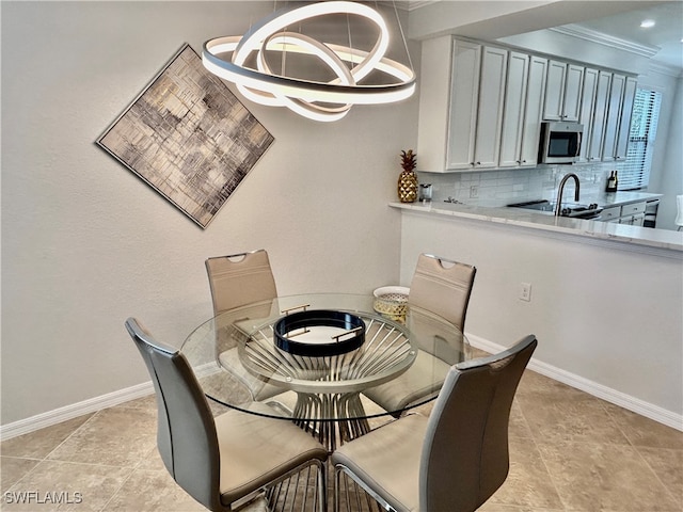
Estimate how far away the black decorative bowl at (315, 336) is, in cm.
185.7
